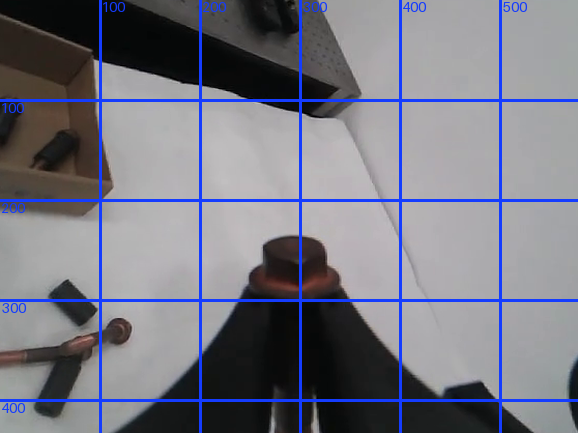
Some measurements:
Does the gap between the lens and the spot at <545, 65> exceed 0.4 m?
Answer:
yes
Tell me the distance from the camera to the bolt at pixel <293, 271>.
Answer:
The camera depth at the bolt at pixel <293, 271> is 0.106 m.
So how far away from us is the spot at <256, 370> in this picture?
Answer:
Looking through the camera, the spot at <256, 370> is about 0.083 m away.
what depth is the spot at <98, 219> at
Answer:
The camera is separated from the spot at <98, 219> by 0.469 m.
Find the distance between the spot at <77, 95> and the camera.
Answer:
The spot at <77, 95> appears at a camera distance of 0.489 m.
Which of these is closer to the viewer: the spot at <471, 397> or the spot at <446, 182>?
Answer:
When the spot at <471, 397> and the spot at <446, 182> are compared by distance to the camera, the closer is the spot at <471, 397>.
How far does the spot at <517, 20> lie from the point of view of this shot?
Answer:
Measured from the camera, the spot at <517, 20> is 0.737 m away.
